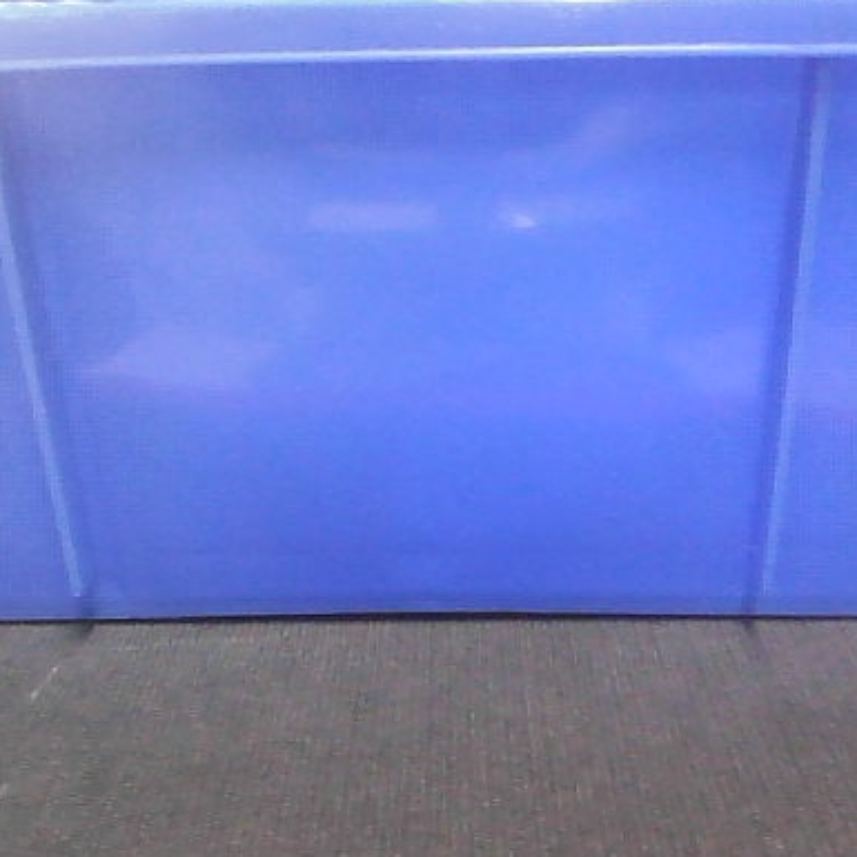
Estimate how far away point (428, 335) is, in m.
0.28
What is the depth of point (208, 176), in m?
0.27
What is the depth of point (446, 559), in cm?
31.2
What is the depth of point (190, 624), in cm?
32.3
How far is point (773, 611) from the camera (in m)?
0.32
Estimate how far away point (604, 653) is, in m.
0.31
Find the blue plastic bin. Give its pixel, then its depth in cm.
(644, 286), 27.4 cm
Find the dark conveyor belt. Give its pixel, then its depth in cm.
(290, 789), 26.1 cm
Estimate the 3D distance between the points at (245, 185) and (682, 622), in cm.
17.2
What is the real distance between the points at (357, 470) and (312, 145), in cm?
8.7
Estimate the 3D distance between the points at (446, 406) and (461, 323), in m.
0.02
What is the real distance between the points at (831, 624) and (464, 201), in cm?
16.3
